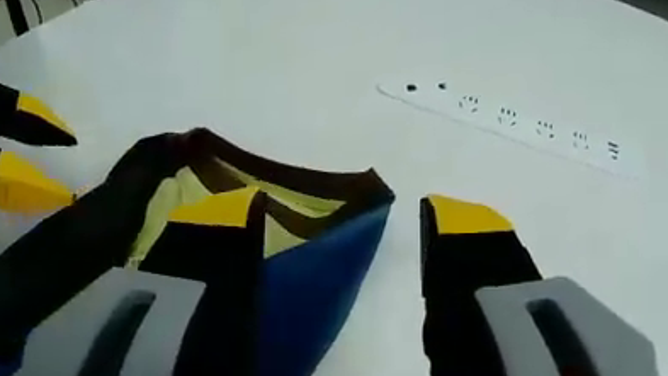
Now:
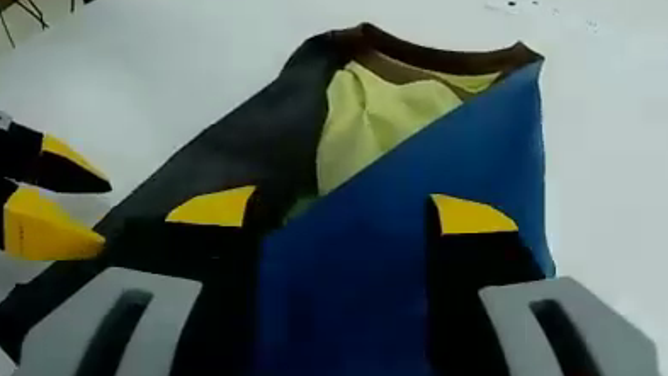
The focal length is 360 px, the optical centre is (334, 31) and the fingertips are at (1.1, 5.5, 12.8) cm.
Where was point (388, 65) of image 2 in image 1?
[221, 172]
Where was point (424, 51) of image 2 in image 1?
[266, 163]
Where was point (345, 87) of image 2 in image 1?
[166, 199]
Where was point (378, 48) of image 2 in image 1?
[216, 153]
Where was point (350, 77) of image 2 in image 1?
[176, 187]
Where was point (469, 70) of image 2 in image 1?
[315, 190]
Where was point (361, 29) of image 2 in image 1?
[191, 135]
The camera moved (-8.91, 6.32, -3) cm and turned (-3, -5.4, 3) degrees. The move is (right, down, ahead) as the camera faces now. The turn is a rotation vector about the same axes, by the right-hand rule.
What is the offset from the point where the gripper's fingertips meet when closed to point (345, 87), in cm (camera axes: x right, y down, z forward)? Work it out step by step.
Match in image 1: (166, 199)
Lens distortion: too large to triangulate
Depth ≈ 23.6 cm
Right of the camera = (x - centre x) · depth / focal length = (345 - 334) · 23.6 / 360 = 0.7 cm
Down from the camera = (y - centre y) · depth / focal length = (87 - 31) · 23.6 / 360 = 3.7 cm
From the fingertips = (right, down, depth) - fingertips = (0.7, 3.7, 23.6) - (1.1, 5.5, 12.8) = (-0.4, -1.8, 10.8) cm
Is that point where the fingertips would close? no
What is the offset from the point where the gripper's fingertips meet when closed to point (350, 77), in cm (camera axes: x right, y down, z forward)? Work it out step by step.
Match in image 1: (176, 187)
Lens distortion: too large to triangulate
Depth ≈ 24.5 cm
Right of the camera = (x - centre x) · depth / focal length = (350 - 334) · 24.5 / 360 = 1.1 cm
Down from the camera = (y - centre y) · depth / focal length = (77 - 31) · 24.5 / 360 = 3.1 cm
From the fingertips = (right, down, depth) - fingertips = (1.1, 3.1, 24.5) - (1.1, 5.5, 12.8) = (0.0, -2.4, 11.7) cm
Is that point where the fingertips would close? no
